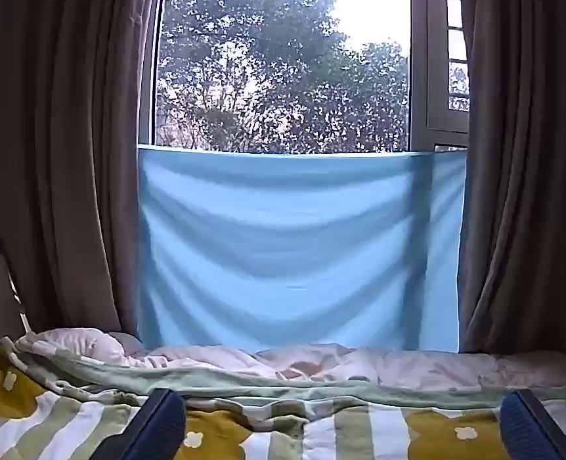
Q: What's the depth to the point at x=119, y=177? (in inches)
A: Around 44.6 inches.
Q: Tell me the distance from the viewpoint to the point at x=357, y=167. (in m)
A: It's roughly 1.187 metres from the lens.
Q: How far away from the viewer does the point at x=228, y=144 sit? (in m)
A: Its depth is about 1.250 metres.
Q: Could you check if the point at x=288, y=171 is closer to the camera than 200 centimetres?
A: Yes
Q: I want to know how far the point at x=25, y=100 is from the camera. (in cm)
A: That's 107.6 centimetres.
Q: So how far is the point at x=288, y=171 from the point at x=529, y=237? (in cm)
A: 71.7 centimetres or so.
